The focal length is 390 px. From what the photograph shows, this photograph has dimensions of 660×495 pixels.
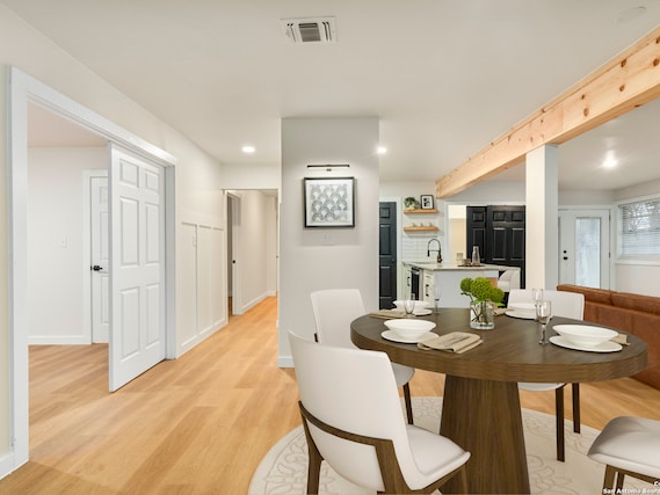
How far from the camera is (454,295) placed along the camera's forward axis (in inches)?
201

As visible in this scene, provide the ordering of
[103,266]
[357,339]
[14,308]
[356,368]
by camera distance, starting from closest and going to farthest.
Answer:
[356,368] < [357,339] < [14,308] < [103,266]

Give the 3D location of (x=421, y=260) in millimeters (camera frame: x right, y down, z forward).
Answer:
(1740, 243, 7469)

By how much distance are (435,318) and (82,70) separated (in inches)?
114

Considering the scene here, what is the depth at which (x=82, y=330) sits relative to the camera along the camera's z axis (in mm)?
4857

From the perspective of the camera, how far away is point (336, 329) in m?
2.58

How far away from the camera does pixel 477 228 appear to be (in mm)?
7409

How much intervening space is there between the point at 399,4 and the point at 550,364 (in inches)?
73.2

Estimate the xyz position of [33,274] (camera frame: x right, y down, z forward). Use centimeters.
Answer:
(-364, 33, 484)

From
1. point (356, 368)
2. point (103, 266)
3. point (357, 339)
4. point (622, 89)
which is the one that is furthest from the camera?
point (103, 266)

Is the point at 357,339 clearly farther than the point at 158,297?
No

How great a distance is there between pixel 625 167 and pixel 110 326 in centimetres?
731

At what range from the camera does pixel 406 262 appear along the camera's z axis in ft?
23.9

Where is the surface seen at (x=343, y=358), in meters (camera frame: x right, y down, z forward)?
(0.04, 0.31, 1.09)

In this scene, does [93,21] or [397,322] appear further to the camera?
[93,21]

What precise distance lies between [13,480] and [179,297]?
2343mm

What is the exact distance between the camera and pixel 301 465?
2124mm

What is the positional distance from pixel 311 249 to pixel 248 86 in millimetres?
1598

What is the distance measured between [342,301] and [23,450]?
199 centimetres

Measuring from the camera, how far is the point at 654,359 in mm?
3111

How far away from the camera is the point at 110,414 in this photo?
2.81 metres

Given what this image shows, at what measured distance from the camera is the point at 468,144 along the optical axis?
4.81 metres

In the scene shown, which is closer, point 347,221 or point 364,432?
point 364,432
